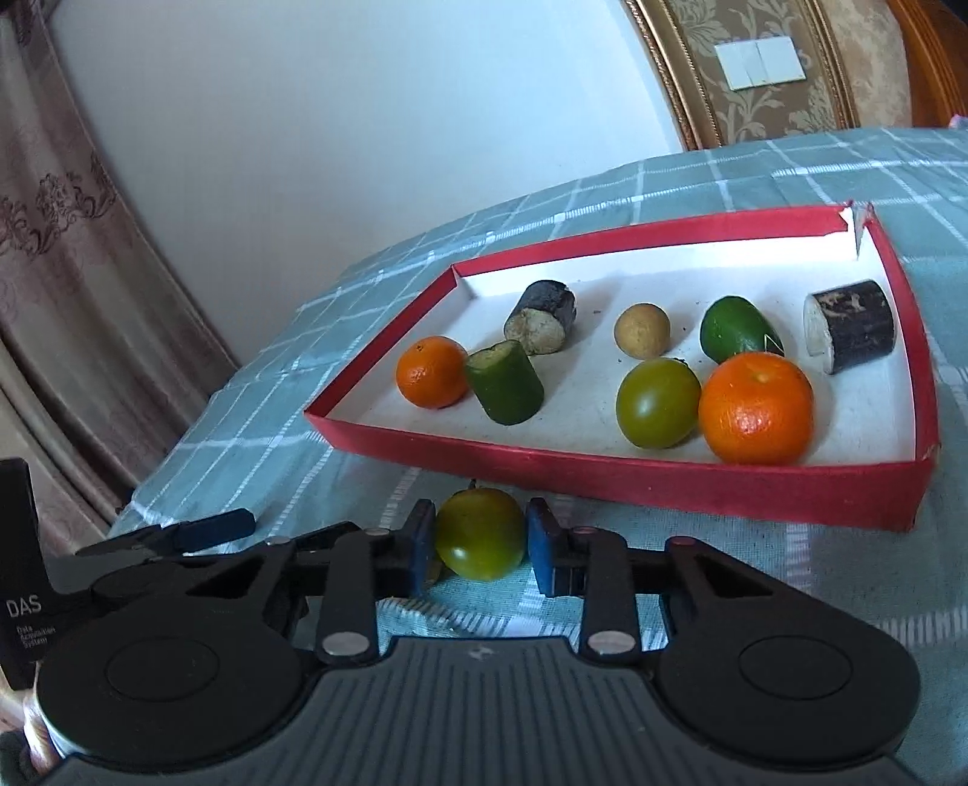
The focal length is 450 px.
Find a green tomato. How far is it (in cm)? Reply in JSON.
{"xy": [657, 402], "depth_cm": 15.7}
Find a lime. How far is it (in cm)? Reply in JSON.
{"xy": [734, 326], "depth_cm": 16.7}
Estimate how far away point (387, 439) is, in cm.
22.5
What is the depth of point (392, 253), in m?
0.727
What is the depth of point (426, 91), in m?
0.721
